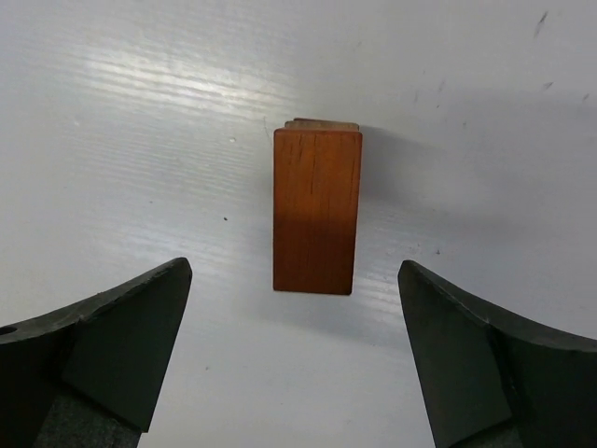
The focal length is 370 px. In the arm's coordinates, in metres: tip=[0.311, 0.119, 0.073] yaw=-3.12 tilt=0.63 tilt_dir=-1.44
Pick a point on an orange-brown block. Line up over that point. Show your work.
Orange-brown block: pixel (315, 158)
Spot straight below the gripper: (292, 268)
Gap right in the image ≈ 0.010 m
Gap up in the image ≈ 0.045 m
Image right, in the arm's axes = (cos(yaw), sin(yaw)) = (cos(-3.12), sin(-3.12)) = (-1.000, -0.022)
Image up, in the arm's axes = (-sin(yaw), cos(yaw)) = (0.022, -1.000)
Move = gap right * image right + gap up * image up = 0.010 * (-1.000, -0.022) + 0.045 * (0.022, -1.000) = (-0.009, -0.045) m
Goal = tip + move = (0.311, 0.119) + (-0.009, -0.045) = (0.302, 0.074) m
Distance to move = sqrt((-0.009)^2 + (-0.045)^2) = 0.046 m
Lined up before the move (within 0.02 m)? 0.046 >= 0.02, so no
